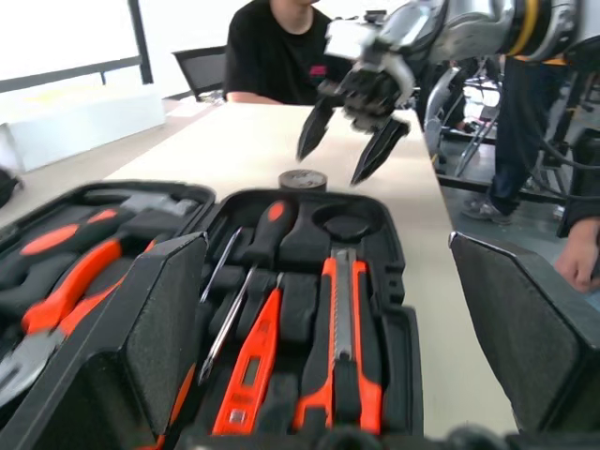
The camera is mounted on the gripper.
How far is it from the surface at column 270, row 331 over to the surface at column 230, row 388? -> 1.6 in or so.
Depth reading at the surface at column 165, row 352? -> Roughly 2.8 in.
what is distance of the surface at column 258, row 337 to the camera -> Around 7.6 in.
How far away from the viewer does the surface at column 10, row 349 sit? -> Maybe 7.4 in.
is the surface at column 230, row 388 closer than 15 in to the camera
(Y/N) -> Y
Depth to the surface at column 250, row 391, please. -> Around 6.5 in.
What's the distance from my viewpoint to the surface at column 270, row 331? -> It's about 7.8 in away.
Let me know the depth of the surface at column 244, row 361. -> It's about 7.0 in away.
